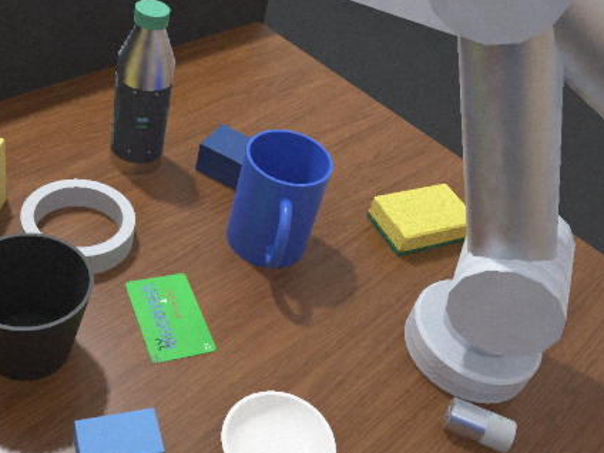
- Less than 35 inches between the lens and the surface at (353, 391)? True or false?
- True.
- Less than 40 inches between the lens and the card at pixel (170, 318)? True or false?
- True.
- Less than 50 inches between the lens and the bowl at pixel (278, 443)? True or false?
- True.
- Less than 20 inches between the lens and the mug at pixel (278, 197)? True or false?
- False.
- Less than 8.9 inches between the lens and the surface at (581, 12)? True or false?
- False.
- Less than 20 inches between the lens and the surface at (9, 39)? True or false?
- False.
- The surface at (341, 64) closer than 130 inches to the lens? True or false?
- True.
